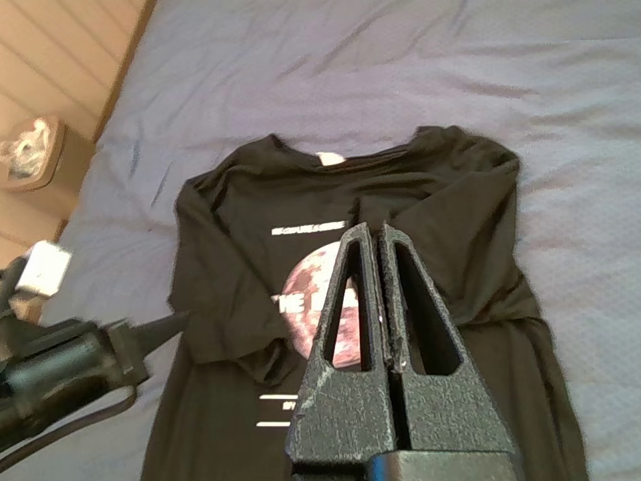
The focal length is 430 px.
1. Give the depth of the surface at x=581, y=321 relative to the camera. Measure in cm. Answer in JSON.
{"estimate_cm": 39.6}
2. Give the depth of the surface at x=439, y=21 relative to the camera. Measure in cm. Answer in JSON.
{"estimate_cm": 57.7}
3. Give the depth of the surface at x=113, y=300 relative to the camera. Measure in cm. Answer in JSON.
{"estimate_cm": 55.6}
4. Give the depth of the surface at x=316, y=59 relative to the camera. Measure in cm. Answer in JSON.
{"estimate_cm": 61.8}
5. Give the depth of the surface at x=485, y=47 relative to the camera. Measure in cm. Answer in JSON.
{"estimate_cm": 53.8}
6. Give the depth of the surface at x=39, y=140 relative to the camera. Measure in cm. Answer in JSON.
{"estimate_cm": 117.5}
